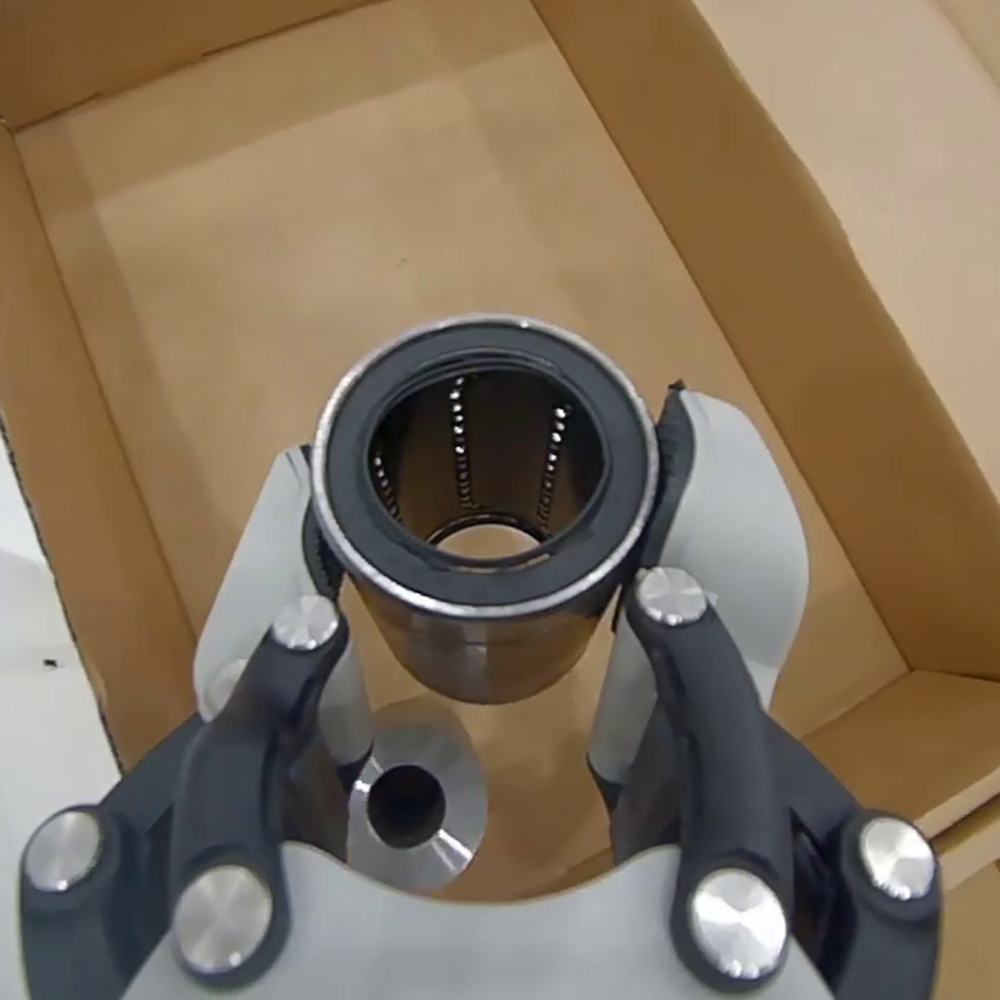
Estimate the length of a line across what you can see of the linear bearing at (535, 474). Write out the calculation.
True span ≈ 5.2 cm
Edges: (355, 584), (645, 408)
Apparent span = √((645 − 355)² + (584 − 408)²) = 339 px
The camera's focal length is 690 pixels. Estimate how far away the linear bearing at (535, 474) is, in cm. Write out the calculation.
Distance from the camera = focal length × true span / apparent span = 690 × 5.2 / 339 = 10.6 cm
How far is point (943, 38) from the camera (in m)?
0.286
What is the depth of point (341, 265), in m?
0.239
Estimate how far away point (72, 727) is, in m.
0.145
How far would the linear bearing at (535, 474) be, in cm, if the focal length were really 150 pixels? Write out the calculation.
Distance from the camera = focal length × true span / apparent span = 150 × 5.2 / 339 = 2.3 cm
